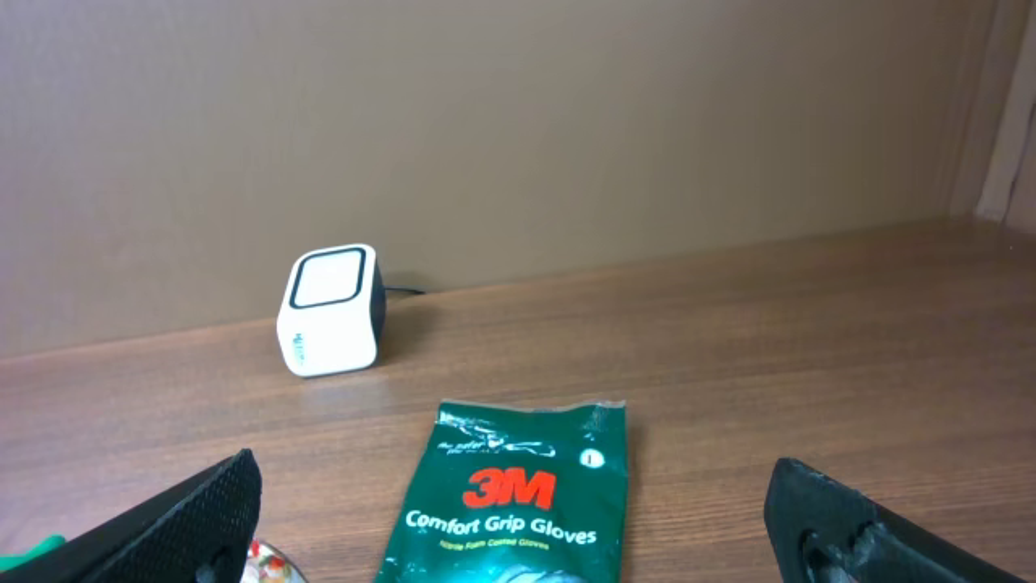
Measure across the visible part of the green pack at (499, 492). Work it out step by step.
Real size ≈ 13.4 cm
Edges: (407, 492), (625, 492)
Size in the image = 625 − 407 = 218 px
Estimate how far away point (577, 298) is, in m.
0.57
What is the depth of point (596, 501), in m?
0.31
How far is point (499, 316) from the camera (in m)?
0.56
